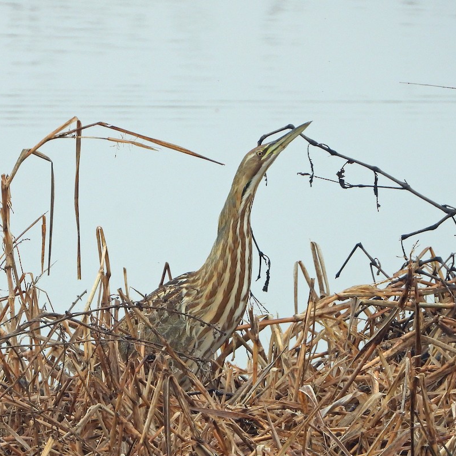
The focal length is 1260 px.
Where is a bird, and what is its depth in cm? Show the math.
Pixel: (213, 282)
Endpoints: (170, 348), (304, 123)
Span in pixels = √((304 - 170)² + (348 - 123)²) = 262 px
Actual span ≈ 34.0 cm
Depth = focal length · actual span / span in pixels = 1260 · 34.0 / 262 = 163.5 cm
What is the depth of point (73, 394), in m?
1.23
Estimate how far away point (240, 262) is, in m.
1.65
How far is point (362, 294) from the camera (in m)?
1.44
